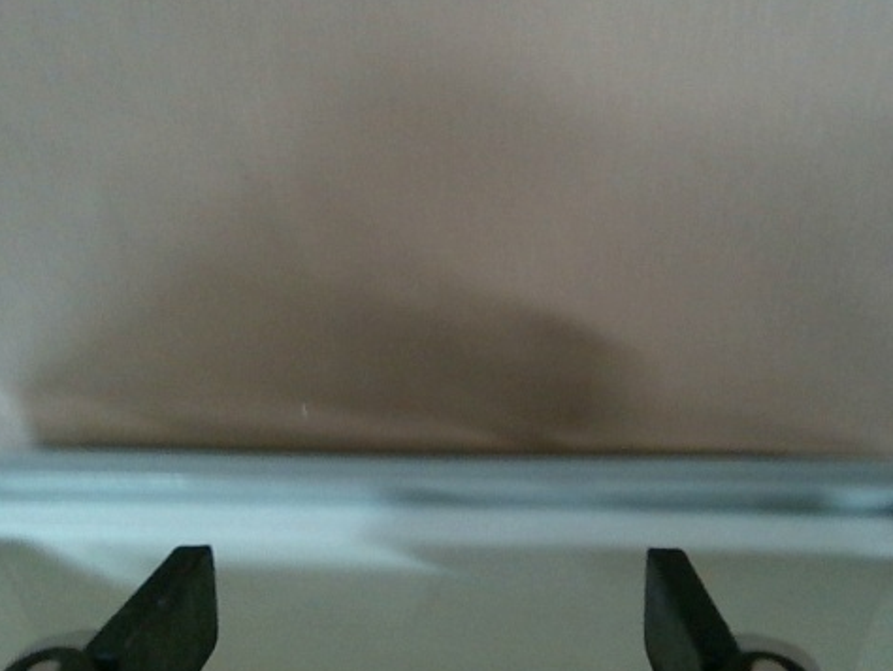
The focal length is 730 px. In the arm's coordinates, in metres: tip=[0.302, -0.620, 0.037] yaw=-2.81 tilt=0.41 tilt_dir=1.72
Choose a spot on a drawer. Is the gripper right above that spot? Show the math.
Drawer: at (432, 504)
Spot straight below the gripper: (446, 496)
Offset right in the image ≈ -0.004 m
Offset up in the image ≈ -0.003 m
Image right, in the arm's axes = (cos(yaw), sin(yaw)) = (cos(-2.81), sin(-2.81)) = (-0.946, -0.326)
Image up, in the arm's axes = (-sin(yaw), cos(yaw)) = (0.326, -0.946)
Move = offset right × image right + offset up × image up = -0.004 × (-0.946, -0.326) + (-0.003) × (0.326, -0.946) = (0.003, 0.004) m
New position = tip + move = (0.302, -0.620) + (0.003, 0.004) = (0.305, -0.616) m
Distance to move = √(0.003² + 0.004²) = 0.005 m
Lined up (within 0.02 m)? 0.005 < 0.02, so yes
